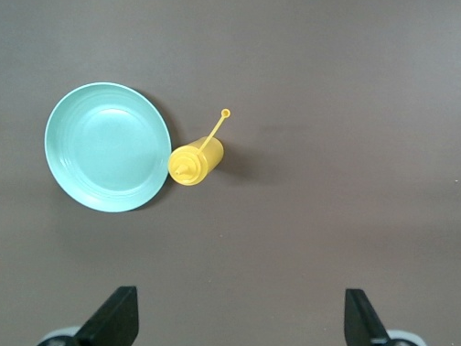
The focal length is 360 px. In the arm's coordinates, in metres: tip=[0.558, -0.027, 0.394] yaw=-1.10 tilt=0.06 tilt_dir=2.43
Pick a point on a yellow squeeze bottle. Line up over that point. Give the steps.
Yellow squeeze bottle: pixel (193, 160)
Going straight down, the gripper lands at: (272, 170)
Offset right in the picture ≈ -0.086 m
Offset up in the picture ≈ 0.035 m
Picture right, in the arm's axes = (cos(yaw), sin(yaw)) = (cos(-1.10), sin(-1.10)) = (0.454, -0.891)
Picture up, in the arm's axes = (-sin(yaw), cos(yaw)) = (0.891, 0.454)
Move = offset right * picture right + offset up * picture up = -0.086 * (0.454, -0.891) + 0.035 * (0.891, 0.454) = (-0.008, 0.093) m
New position = tip + move = (0.558, -0.027) + (-0.008, 0.093) = (0.550, 0.066) m
Length of the move = sqrt((-0.008)^2 + 0.093^2) = 0.093 m
Lined up already (within 0.02 m)? 0.093 >= 0.02, so no
